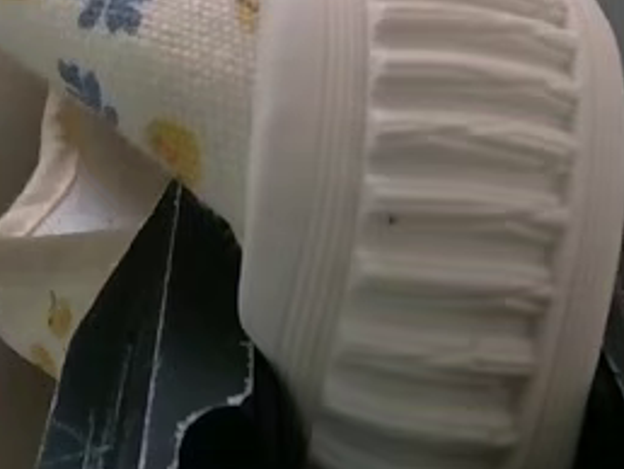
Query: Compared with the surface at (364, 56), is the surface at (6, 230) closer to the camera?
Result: No
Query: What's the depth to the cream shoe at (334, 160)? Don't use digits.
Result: Six centimetres
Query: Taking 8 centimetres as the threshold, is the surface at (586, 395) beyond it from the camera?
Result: No
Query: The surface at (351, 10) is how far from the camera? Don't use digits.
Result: Six centimetres
